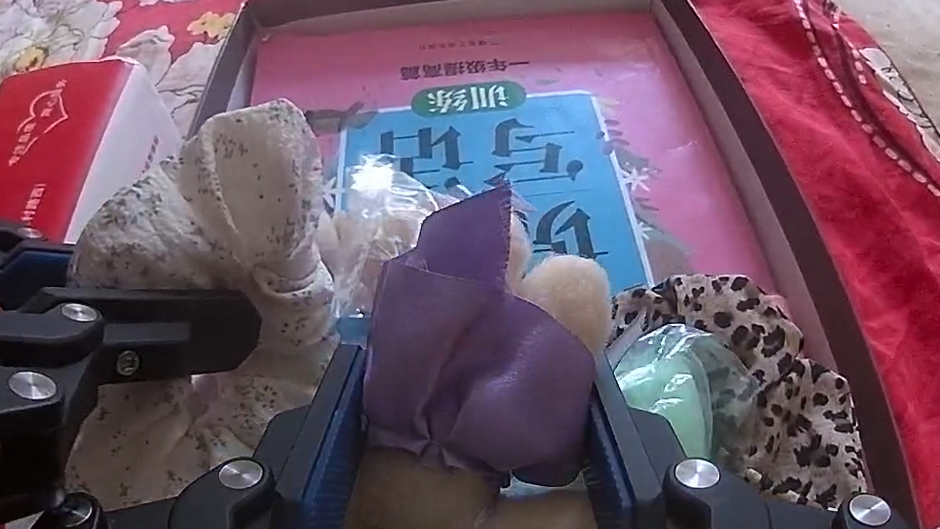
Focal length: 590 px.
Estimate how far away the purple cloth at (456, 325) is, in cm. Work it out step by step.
Real size ≈ 3.7 cm
Opposite edges: (373, 314), (581, 343)
Size in the image = √((581 - 373)² + (343 - 314)²) = 210 px
Distance = focal length × real size / size in the image = 590 × 3.7 / 210 = 10.4 cm
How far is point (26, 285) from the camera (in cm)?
9.9
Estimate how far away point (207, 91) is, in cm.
23.7
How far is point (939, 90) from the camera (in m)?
0.262
